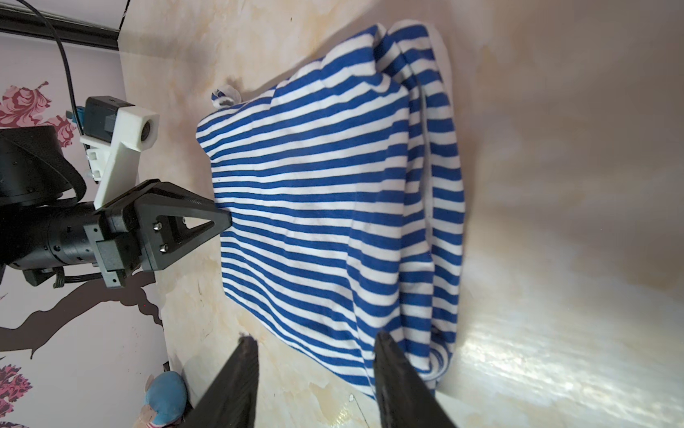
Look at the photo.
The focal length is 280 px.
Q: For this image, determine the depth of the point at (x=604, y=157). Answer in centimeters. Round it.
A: Around 10cm
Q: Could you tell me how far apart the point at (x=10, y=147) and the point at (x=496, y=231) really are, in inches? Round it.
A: Around 14in
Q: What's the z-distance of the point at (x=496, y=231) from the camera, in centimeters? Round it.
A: Around 12cm
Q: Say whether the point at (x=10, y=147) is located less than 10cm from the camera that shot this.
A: No
